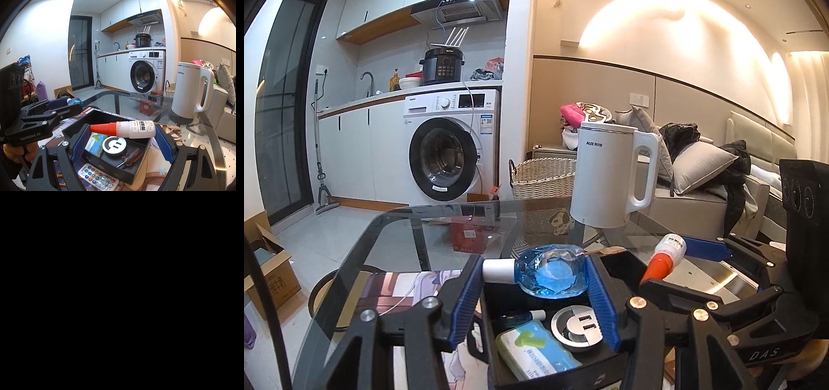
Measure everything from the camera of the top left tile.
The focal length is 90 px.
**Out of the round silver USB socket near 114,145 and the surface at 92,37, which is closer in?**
The round silver USB socket near 114,145 is closer to the camera.

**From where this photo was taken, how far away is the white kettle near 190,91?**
That's 0.275 meters.

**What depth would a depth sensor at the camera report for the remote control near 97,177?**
Its depth is about 0.129 meters.

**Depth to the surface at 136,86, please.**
Close to 1.394 meters.

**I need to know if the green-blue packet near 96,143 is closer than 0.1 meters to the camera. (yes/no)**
No

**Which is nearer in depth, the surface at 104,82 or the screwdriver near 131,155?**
The screwdriver near 131,155 is closer.

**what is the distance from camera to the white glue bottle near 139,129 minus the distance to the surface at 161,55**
-0.876 meters.

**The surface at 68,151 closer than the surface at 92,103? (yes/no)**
Yes

